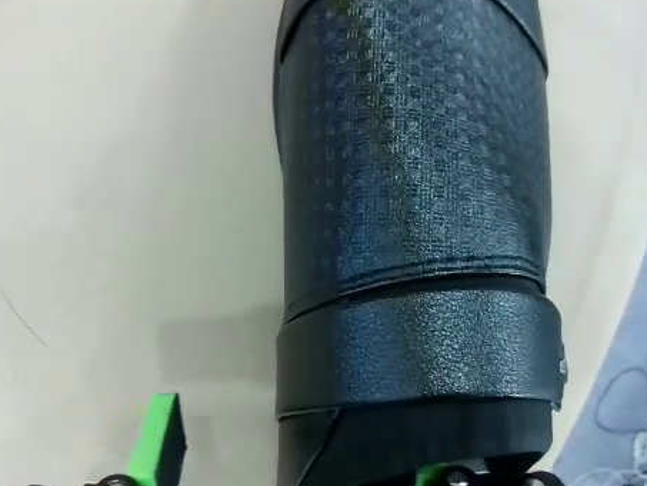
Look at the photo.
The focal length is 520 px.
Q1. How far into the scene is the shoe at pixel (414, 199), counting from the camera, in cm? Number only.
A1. 10.9

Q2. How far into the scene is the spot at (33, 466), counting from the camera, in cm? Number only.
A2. 19.8

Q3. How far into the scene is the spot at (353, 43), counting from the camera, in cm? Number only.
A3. 11.8

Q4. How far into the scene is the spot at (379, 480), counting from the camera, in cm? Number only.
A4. 9.7

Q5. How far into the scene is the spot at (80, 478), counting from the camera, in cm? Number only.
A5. 20.2

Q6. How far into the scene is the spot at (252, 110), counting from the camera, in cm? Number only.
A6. 16.6

